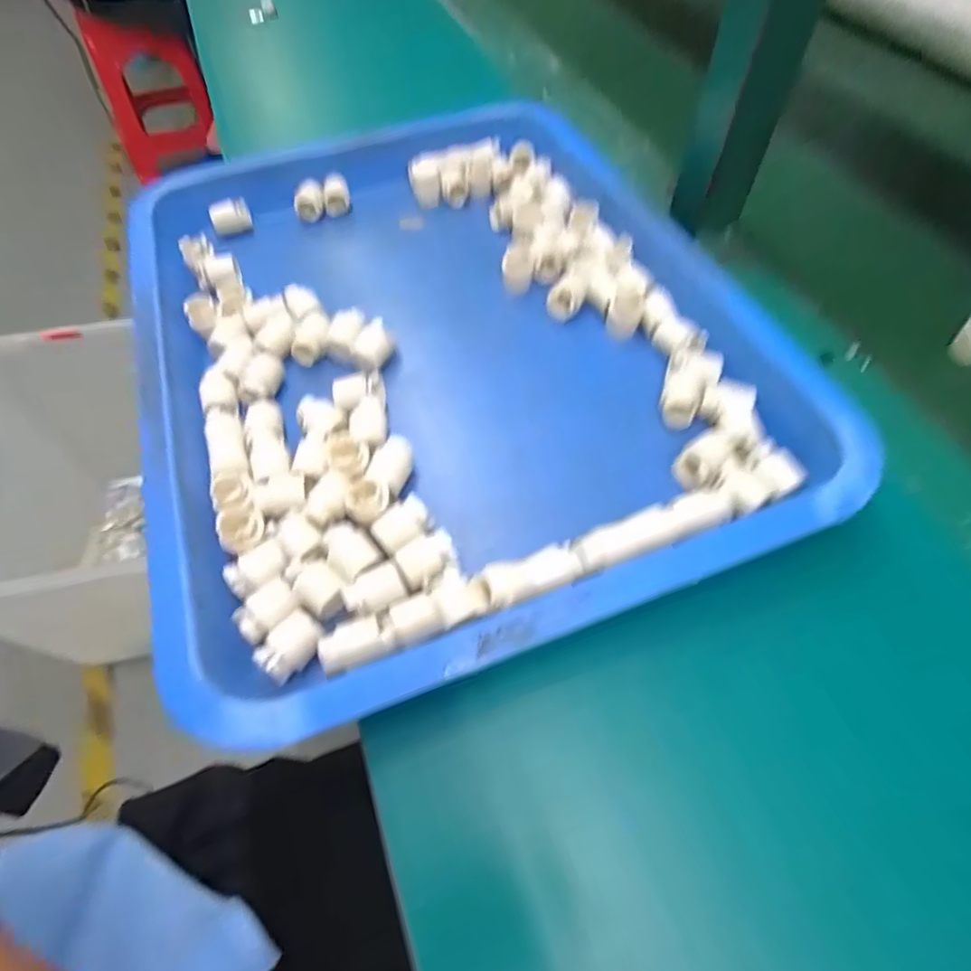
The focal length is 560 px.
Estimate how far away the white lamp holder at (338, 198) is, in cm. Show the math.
Endpoints: (334, 174), (338, 217)
True size: about 3.5 cm
Size in the image = sqrt((338 - 334)^2 + (217 - 174)^2) = 43 px
Distance from the camera = focal length * true size / size in the image = 560 * 3.5 / 43 = 45.6 cm
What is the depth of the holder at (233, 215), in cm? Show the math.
Endpoints: (211, 224), (250, 212)
True size: about 3.2 cm
Size in the image = sqrt((250 - 211)^2 + (224 - 212)^2) = 41 px
Distance from the camera = focal length * true size / size in the image = 560 * 3.2 / 41 = 43.7 cm
